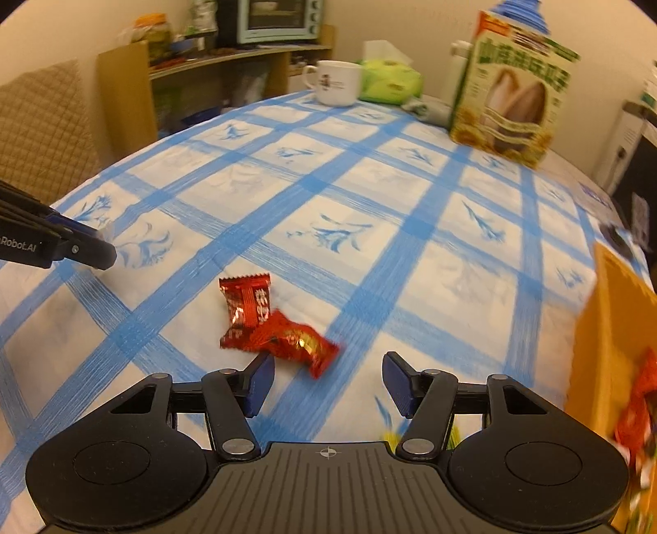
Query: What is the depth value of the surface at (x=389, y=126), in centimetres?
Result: Maybe 45.4 centimetres.
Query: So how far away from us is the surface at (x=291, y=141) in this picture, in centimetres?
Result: Roughly 37.5 centimetres from the viewpoint.
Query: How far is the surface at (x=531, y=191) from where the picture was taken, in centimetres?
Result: Approximately 38.2 centimetres.
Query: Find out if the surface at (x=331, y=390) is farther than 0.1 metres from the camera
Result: yep
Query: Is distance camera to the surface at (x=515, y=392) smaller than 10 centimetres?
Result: yep
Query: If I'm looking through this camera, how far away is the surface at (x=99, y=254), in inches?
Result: That's 6.1 inches.
